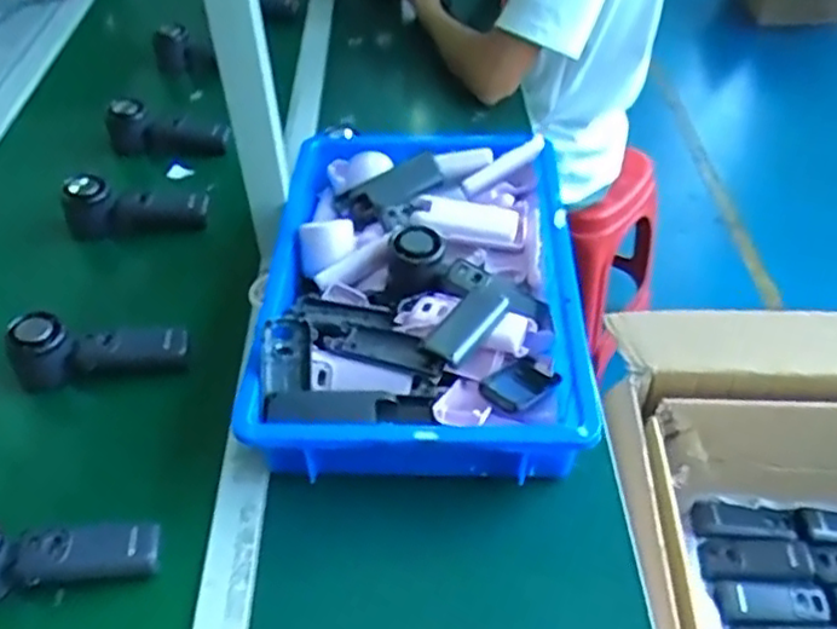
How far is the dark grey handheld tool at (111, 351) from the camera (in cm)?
76.1
